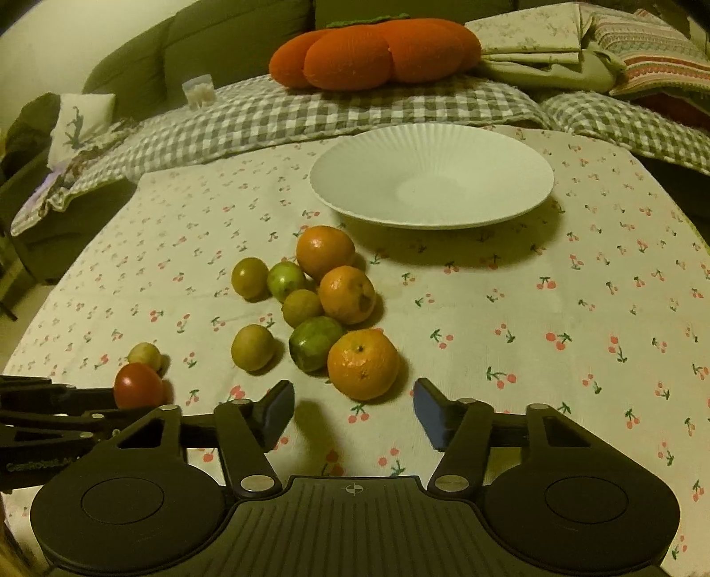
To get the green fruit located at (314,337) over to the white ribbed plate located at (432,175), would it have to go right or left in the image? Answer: right
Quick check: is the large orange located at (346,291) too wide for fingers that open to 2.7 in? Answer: No
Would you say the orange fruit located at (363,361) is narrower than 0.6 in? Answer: No
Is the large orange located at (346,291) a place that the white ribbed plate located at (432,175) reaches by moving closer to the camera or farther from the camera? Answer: closer
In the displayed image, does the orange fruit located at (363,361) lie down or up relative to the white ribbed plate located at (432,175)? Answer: down
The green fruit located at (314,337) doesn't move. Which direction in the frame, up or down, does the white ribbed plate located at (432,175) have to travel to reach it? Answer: down
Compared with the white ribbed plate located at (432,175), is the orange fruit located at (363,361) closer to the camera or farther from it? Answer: closer
